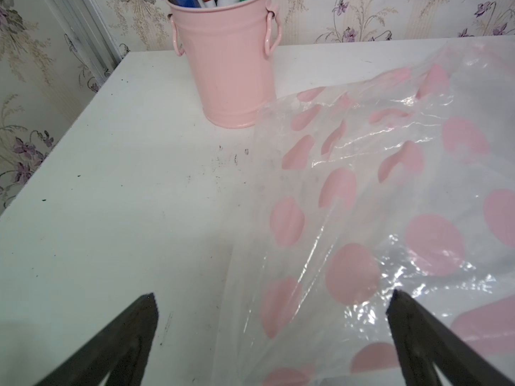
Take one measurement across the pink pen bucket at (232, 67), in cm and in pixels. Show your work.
Real size: about 11.0 cm
Edges: (221, 6), (245, 127)
Size in the image = sqrt((245 - 221)^2 + (127 - 6)^2) = 123 px
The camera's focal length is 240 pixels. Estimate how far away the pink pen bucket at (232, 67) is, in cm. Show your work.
Distance from the camera = focal length * real size / size in the image = 240 * 11.0 / 123 = 21.5 cm
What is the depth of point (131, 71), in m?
0.361
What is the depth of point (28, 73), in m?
0.309
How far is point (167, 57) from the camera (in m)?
0.379
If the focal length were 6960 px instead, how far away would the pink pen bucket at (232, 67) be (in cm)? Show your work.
Distance from the camera = focal length * real size / size in the image = 6960 * 11.0 / 123 = 622.4 cm
